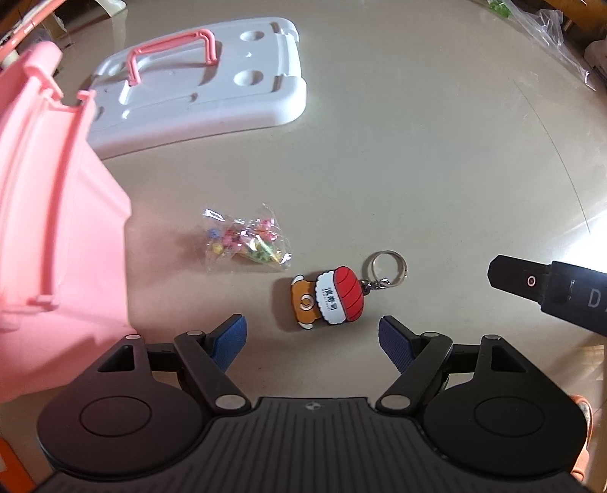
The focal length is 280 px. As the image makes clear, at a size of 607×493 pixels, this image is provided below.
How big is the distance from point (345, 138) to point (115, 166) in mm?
223

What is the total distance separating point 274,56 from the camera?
9.51 inches

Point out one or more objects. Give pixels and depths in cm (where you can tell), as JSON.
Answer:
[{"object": "pink handle", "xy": [210, 49], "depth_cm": 22.9}, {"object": "metal ring", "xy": [388, 264]}, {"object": "pink storage box", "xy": [49, 212]}]

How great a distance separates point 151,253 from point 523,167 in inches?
15.03

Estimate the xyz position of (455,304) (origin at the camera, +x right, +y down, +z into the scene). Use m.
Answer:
(0.112, 0.041, 0.196)

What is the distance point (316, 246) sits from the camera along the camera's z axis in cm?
20.3

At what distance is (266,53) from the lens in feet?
0.797

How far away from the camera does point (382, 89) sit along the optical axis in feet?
0.840

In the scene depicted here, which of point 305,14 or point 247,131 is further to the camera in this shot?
point 305,14

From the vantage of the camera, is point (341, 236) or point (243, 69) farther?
point (243, 69)

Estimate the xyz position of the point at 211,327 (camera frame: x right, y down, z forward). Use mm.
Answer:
(-70, 52, 183)

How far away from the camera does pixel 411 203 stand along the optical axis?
0.218 metres

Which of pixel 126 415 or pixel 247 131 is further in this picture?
pixel 247 131

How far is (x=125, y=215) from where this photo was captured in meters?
0.194

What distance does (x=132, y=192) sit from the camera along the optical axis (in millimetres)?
210

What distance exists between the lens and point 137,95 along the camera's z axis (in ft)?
0.748

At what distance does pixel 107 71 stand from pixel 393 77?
1.206 feet

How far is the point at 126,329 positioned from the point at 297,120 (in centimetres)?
22.5
